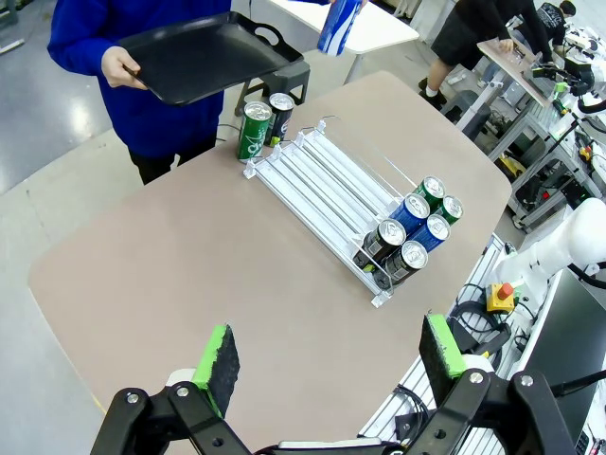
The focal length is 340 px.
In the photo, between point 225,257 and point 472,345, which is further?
point 472,345

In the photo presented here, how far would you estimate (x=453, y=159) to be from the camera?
0.927 metres

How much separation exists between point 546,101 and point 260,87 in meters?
1.759

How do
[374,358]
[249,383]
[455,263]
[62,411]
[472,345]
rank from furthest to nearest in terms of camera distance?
1. [62,411]
2. [472,345]
3. [455,263]
4. [374,358]
5. [249,383]

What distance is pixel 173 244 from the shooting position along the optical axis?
1.896 feet

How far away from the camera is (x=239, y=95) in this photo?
82.31 inches

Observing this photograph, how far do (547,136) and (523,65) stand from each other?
21.68 inches

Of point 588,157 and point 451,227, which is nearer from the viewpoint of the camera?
point 451,227

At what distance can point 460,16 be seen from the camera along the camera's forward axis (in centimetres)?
171.7

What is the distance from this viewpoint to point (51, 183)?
4.656ft

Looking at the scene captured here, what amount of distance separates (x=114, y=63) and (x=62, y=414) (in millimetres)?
1296

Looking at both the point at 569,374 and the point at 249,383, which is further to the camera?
the point at 569,374

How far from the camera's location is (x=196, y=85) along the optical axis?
1.996 ft

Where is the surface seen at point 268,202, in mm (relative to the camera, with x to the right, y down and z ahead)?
(-68, -59, 674)

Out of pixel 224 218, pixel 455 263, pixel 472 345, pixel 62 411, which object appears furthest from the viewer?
pixel 62 411

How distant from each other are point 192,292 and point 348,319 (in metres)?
0.280

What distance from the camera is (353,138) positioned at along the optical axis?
835 mm

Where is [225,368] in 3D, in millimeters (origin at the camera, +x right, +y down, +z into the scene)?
(-30, 52, 123)

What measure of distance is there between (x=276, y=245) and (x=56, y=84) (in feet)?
7.209

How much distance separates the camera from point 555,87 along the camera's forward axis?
1688 millimetres

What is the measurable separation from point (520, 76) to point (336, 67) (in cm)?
144.9

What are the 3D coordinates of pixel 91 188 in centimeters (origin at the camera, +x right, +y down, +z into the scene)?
(-105.7, -21.9, 148.0)

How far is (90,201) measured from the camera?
1449 millimetres
